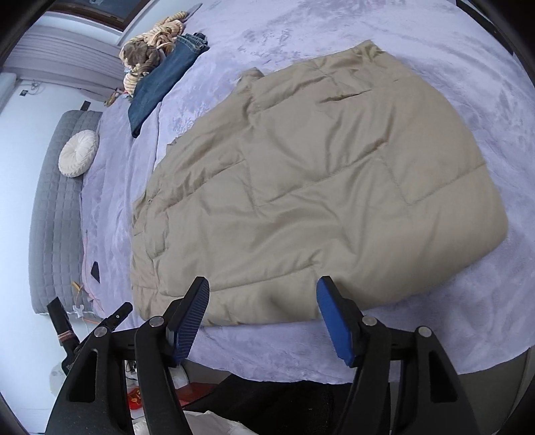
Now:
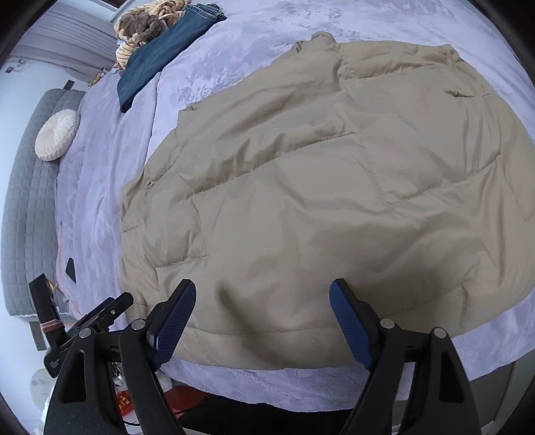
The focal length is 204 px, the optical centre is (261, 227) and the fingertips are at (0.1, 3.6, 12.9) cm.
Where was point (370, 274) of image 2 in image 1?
[243, 254]
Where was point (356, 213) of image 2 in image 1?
[232, 215]
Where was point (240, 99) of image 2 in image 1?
[187, 145]
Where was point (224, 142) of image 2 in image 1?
[178, 175]
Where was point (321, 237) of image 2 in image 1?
[216, 231]
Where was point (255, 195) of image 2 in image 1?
[189, 208]
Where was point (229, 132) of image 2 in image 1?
[181, 168]
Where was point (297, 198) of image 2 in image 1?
[206, 208]
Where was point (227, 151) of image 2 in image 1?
[179, 181]
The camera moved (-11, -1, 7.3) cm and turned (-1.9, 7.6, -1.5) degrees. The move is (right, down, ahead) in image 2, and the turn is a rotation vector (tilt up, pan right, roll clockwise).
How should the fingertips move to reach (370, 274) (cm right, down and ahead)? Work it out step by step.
In image 1: (243, 254)
Lens distortion: too large to triangulate
Depth ≈ 11.1 cm
Right of the camera ≈ 6.7 cm
Down from the camera ≈ 2.9 cm
Offset = (right, down, depth) − fingertips = (6.7, 2.9, 11.1) − (0.1, 3.6, 12.9) = (6.6, -0.7, -1.8) cm
Between the fingers? no
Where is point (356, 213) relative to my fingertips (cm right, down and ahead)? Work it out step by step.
In image 1: (232, 215)
Lens distortion: small
Without the rotation = (232, 215) rotated by (1.9, -7.6, 1.5) degrees = (204, 207)
Shift in x = 204 − 356 = -152 px
Pixels from centre = 204 − 261 = -57 px
Depth = (focal length × move right − pixels from centre × move ahead) / shift = (204 × (-11) − (-57) × 7.3) / (-152) = (-2244 − (-416.1)) / (-152) = -1827.9 / (-152) = 12.0 cm
Right of the camera ≈ 6.0 cm
Down from the camera ≈ -0.8 cm
Offset = (right, down, depth) − fingertips = (6.0, -0.8, 12.0) − (0.1, 3.6, 12.9) = (5.9, -4.4, -0.9) cm
Between the fingers? no
